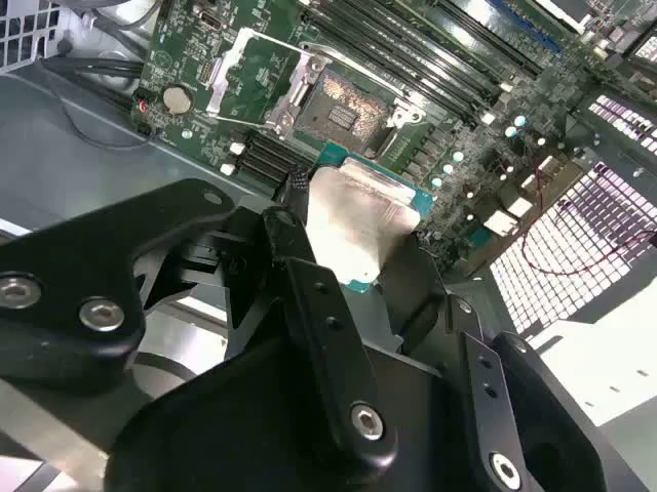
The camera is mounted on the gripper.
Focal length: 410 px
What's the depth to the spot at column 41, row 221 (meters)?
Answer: The camera is separated from the spot at column 41, row 221 by 0.208 meters.
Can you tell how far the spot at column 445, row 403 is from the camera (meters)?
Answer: In this image, the depth of the spot at column 445, row 403 is roughly 0.080 meters.
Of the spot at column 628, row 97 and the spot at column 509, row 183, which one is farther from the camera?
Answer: Of the spot at column 509, row 183 and the spot at column 628, row 97, the one sitting further away is the spot at column 509, row 183.
